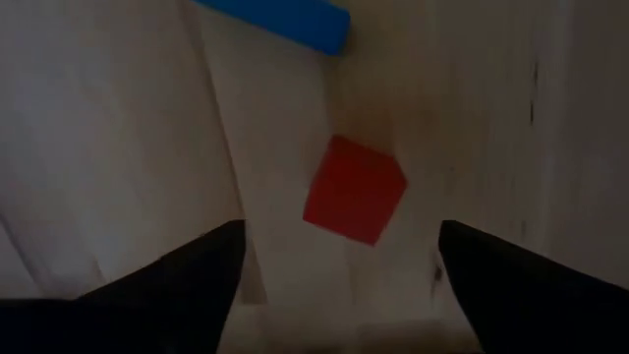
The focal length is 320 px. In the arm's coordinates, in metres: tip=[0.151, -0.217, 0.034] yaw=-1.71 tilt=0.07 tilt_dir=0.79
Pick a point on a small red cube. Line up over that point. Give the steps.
Small red cube: pixel (354, 189)
Spot straight below the gripper: (345, 220)
Error right in the picture: about 0.003 m
Error up in the picture: about 0.013 m
Picture right, in the arm's axes = (cos(yaw), sin(yaw)) = (cos(-1.71), sin(-1.71)) = (-0.139, -0.990)
Picture up, in the arm's axes = (-sin(yaw), cos(yaw)) = (0.990, -0.139)
Move = error right * picture right + error up * picture up = 0.003 * (-0.139, -0.990) + 0.013 * (0.990, -0.139) = (0.012, -0.005) m
Target = tip + move = (0.151, -0.217) + (0.012, -0.005) = (0.163, -0.222) m
Distance to move = sqrt(0.012^2 + (-0.005)^2) = 0.013 m
Lined up already (within 0.02 m)? 0.013 < 0.02, so yes
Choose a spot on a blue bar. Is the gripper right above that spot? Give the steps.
Blue bar: pixel (285, 21)
Spot straight below the gripper: (345, 220)
Error right in the picture: about -0.021 m
Error up in the picture: about 0.069 m
Picture right, in the arm's axes = (cos(yaw), sin(yaw)) = (cos(-1.71), sin(-1.71)) = (-0.139, -0.990)
Picture up, in the arm's axes = (-sin(yaw), cos(yaw)) = (0.990, -0.139)
Move = error right * picture right + error up * picture up = -0.021 * (-0.139, -0.990) + 0.069 * (0.990, -0.139) = (0.071, 0.011) m
Target = tip + move = (0.151, -0.217) + (0.071, 0.011) = (0.222, -0.206) m
Distance to move = sqrt(0.071^2 + 0.011^2) = 0.072 m
Lined up (within 0.02 m)? 0.072 >= 0.02, so no
